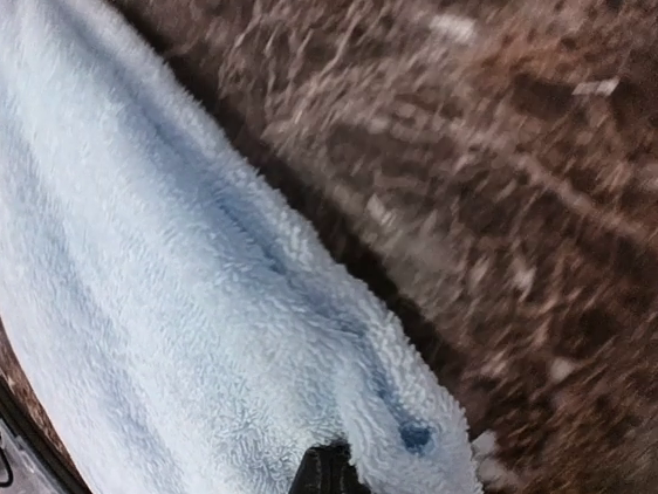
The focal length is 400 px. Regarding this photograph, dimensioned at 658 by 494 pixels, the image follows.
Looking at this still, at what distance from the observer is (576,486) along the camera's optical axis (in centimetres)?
6.9

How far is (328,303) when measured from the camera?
0.270 feet

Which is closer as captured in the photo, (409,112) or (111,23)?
(409,112)

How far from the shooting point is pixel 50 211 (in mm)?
130

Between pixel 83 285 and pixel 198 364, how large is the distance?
0.06 meters

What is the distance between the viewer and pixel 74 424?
0.506 feet

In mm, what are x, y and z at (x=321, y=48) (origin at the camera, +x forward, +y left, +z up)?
(80, 2, 43)

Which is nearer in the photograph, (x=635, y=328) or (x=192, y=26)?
(x=635, y=328)

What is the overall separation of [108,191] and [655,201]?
135 millimetres

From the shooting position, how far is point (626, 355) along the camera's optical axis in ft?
0.20

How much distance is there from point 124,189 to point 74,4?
3.17 inches

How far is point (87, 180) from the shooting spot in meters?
0.11

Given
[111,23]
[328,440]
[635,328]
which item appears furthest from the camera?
[111,23]

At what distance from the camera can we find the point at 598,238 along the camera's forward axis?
2.47 inches

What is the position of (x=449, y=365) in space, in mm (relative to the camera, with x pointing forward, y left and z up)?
(80, -25, -25)

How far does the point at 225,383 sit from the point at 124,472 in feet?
0.33

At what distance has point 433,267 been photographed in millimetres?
78

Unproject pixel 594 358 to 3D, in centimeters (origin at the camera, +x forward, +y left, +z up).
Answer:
(6.6, -5.3, -2.2)

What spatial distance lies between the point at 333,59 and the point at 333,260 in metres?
0.04

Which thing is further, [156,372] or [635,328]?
[156,372]

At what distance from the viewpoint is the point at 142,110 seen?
0.320 feet

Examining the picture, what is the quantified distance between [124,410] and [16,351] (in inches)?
4.14

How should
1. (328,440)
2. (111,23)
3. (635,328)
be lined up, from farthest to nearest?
(111,23), (328,440), (635,328)
